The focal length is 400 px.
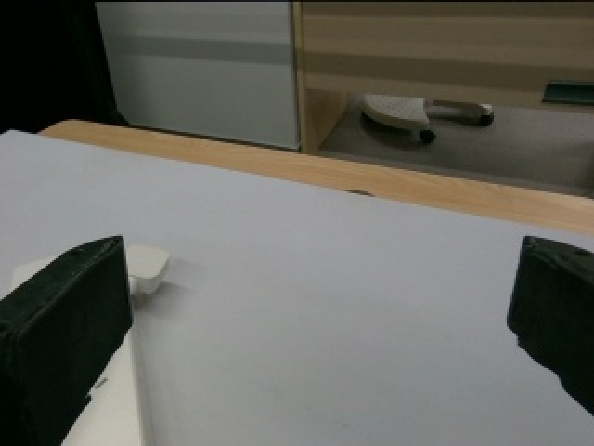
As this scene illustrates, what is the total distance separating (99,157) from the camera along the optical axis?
527 mm

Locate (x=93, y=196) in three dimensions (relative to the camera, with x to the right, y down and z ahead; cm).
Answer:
(-23.2, -3.1, 45.0)

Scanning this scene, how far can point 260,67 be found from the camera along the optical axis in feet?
4.81

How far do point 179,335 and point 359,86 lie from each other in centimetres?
132.8

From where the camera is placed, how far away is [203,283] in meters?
0.34

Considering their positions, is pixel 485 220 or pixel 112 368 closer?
pixel 112 368

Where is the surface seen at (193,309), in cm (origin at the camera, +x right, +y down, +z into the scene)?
(-8.1, 6.7, 31.2)

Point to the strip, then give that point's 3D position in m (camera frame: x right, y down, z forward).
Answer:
(119, 391), at (-0.104, 0.099, 0.232)

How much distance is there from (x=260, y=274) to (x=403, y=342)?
0.13 m

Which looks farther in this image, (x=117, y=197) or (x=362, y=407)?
(x=117, y=197)

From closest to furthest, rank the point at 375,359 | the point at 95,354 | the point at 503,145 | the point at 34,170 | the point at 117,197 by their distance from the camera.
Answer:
the point at 95,354 → the point at 375,359 → the point at 117,197 → the point at 34,170 → the point at 503,145

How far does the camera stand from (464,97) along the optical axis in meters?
1.38

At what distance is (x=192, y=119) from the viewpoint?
1.67 meters

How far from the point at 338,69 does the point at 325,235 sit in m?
1.20

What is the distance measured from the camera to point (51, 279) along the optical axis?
2.76 inches

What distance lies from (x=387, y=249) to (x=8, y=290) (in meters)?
0.33

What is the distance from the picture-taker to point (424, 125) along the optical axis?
1742 mm

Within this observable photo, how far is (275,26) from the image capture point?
1.37m
